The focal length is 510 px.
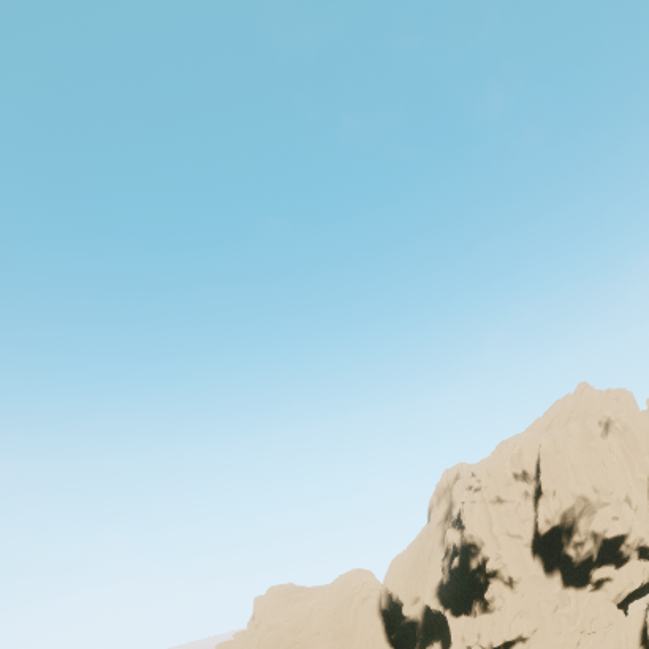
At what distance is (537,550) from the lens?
54239mm

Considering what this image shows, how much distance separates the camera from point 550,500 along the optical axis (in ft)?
177

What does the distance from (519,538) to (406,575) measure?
2566 centimetres

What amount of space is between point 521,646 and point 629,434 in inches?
1232

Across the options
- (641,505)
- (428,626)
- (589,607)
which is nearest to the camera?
(589,607)

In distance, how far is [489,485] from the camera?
2233 inches

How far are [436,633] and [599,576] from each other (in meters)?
22.8

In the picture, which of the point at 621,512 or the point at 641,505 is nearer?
the point at 621,512

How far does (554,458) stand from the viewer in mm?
55486

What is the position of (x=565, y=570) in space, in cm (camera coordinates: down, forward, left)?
(2961, 5537, -2864)

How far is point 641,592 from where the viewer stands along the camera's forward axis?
2191 inches

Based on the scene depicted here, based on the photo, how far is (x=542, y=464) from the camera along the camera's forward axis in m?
55.5

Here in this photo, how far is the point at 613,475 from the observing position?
57105 mm

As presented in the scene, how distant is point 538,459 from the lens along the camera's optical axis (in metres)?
57.4

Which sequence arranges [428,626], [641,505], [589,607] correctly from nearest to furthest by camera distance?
1. [589,607]
2. [641,505]
3. [428,626]

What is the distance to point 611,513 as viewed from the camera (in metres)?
55.0

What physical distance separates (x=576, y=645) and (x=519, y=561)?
394 inches

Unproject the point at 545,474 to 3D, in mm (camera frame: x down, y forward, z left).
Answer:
(17494, 54585, -25163)

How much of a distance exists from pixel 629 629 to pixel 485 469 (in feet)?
69.8

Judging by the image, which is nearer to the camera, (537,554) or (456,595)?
(537,554)

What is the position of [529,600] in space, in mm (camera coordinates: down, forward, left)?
(31451, 52311, -23047)

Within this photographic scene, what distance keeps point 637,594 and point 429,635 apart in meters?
27.3
